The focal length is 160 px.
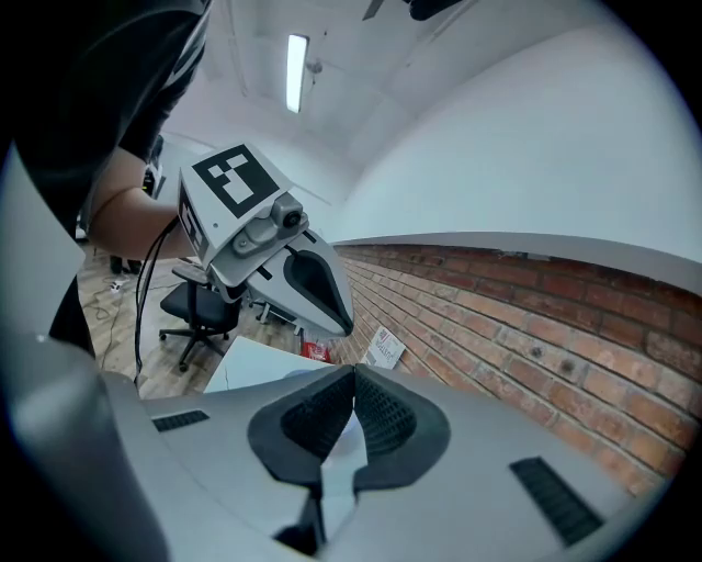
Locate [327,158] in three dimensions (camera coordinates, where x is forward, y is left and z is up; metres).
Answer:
(3.105, 0.549, 2.681)

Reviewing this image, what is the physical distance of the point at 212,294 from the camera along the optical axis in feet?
4.202

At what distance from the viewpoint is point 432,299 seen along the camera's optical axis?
0.662 meters

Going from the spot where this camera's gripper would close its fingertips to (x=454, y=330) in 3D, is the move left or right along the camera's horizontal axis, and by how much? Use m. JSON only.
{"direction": "right", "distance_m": 0.362}

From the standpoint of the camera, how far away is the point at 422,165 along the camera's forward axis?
901 millimetres

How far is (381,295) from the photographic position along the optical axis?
103.8 cm

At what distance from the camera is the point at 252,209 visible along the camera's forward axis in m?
0.104

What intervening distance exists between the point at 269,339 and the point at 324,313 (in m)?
2.277

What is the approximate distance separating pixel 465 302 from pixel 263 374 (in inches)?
29.60

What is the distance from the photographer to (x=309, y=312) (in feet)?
0.452

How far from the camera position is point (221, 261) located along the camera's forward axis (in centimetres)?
10.9

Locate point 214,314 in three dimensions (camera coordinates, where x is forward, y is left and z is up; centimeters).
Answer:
(108.2, 109.8, -26.1)

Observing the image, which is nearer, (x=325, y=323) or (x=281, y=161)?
(x=325, y=323)

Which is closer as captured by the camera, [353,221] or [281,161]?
[353,221]

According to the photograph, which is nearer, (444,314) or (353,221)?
(444,314)

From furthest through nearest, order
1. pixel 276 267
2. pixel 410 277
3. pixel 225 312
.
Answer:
pixel 225 312, pixel 410 277, pixel 276 267

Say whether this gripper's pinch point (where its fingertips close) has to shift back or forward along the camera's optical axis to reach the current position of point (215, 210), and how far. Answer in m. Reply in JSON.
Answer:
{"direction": "back", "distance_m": 0.019}

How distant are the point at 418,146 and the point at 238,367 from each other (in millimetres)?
1811

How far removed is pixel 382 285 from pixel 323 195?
9.664 feet

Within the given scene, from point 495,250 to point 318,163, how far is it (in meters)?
3.770

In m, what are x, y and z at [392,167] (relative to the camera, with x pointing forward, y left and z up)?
(1.477, -0.404, 1.170)

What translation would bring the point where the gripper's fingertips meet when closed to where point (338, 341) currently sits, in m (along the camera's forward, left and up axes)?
(1.172, 0.107, -0.429)

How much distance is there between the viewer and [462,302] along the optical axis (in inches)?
20.89

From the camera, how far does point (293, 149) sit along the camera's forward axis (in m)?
2.846

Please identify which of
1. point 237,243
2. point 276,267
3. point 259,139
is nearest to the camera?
point 237,243

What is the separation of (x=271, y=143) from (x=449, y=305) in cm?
418.6

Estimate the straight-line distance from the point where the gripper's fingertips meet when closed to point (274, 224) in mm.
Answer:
121
